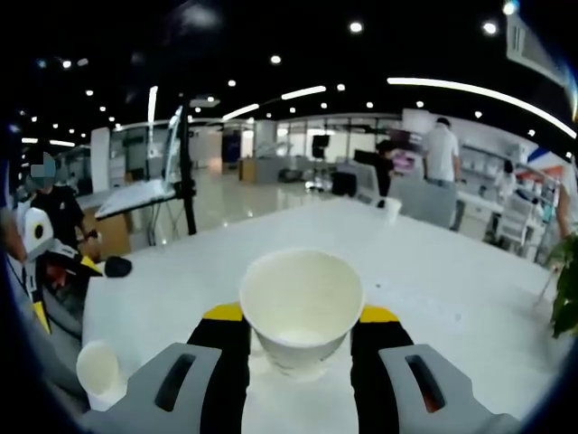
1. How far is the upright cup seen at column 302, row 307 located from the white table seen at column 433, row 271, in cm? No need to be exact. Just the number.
46
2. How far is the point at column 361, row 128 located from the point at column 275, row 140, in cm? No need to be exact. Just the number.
272
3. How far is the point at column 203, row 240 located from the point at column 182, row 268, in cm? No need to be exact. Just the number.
15
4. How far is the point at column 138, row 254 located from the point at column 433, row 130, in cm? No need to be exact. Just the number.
269
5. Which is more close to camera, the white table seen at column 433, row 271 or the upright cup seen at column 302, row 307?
upright cup
